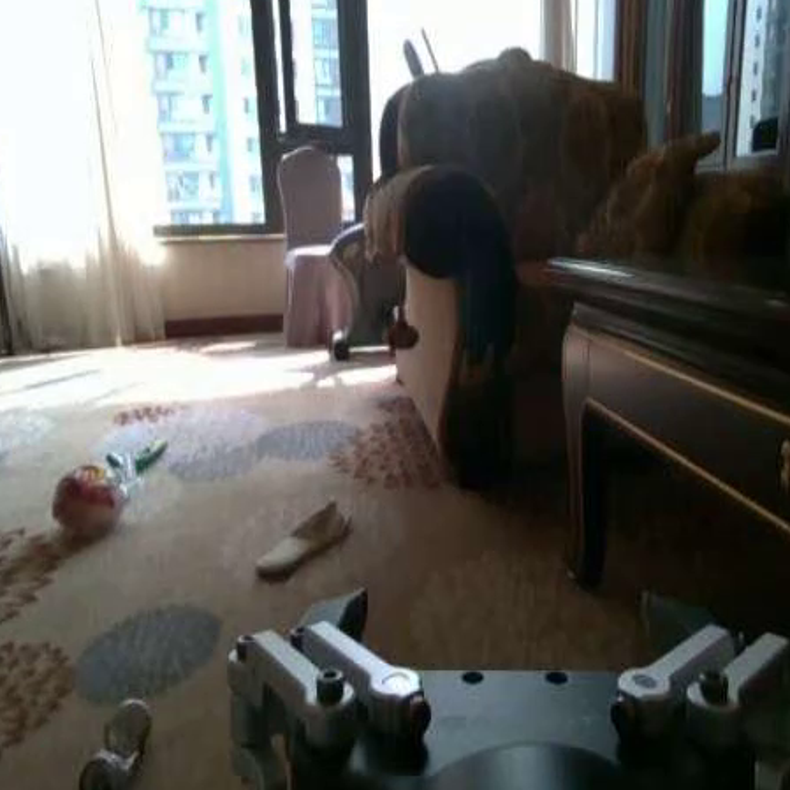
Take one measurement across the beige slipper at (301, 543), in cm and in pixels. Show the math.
Real span ≈ 23.2 cm
Edges: (256, 573), (343, 516)
Apparent span = √((343 - 256)² + (573 - 516)²) = 104 px
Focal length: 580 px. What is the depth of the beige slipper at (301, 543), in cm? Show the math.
Depth = focal length · real span / apparent span = 580 · 23.2 / 104 = 129.4 cm
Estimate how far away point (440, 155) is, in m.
1.993
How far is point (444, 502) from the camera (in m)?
1.543
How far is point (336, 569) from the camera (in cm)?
125.4
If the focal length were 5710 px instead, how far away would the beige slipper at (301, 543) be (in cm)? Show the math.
Depth = focal length · real span / apparent span = 5710 · 23.2 / 104 = 1273.8 cm
